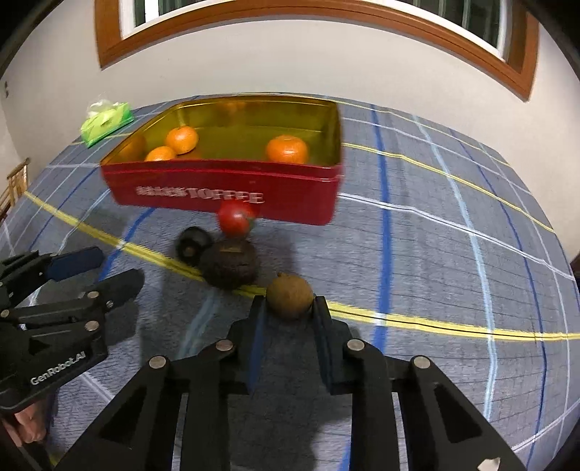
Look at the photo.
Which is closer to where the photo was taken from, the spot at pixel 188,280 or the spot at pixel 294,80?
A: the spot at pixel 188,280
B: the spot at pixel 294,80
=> A
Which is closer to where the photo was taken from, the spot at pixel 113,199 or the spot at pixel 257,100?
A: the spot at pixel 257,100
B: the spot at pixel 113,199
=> B
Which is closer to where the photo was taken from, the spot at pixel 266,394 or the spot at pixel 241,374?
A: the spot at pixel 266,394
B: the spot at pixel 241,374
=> B
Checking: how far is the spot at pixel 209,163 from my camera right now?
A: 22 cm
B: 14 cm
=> B
